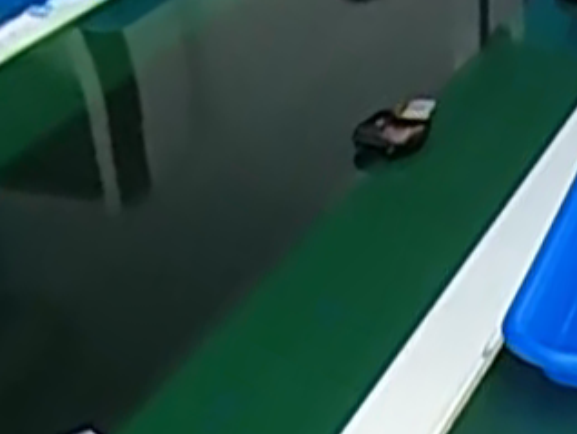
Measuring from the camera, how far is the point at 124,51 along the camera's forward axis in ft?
7.735

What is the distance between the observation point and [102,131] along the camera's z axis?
2.388 meters

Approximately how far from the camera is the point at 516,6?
6.155 feet

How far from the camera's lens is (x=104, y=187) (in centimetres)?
240.4

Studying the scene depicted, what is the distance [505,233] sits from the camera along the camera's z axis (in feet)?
2.300

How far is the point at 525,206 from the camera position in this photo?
73.1cm
